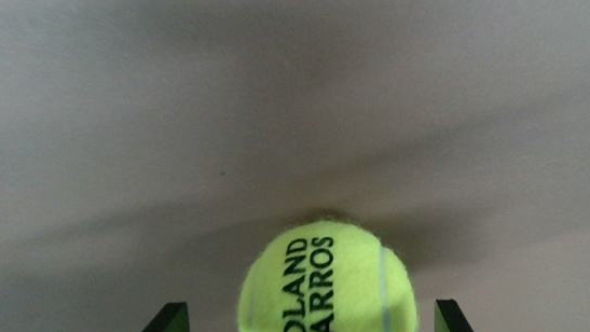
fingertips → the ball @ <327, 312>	1.1in
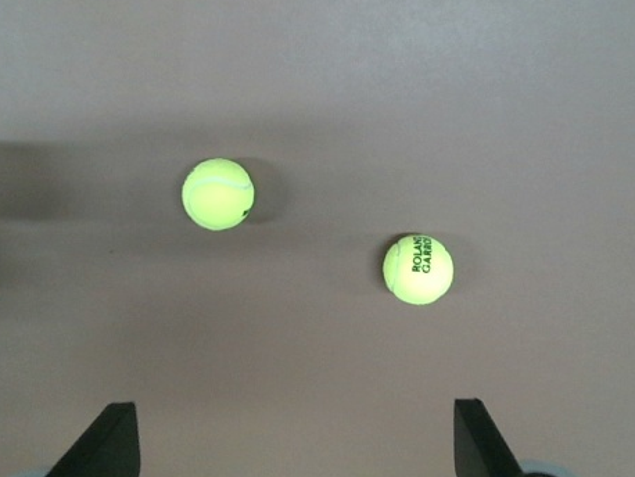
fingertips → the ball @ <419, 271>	14.0in
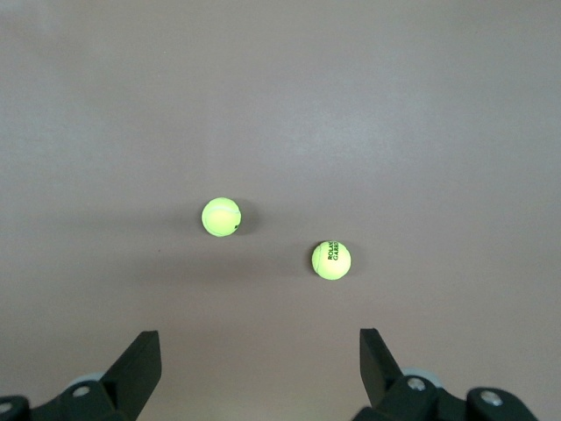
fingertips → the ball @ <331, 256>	16.8in
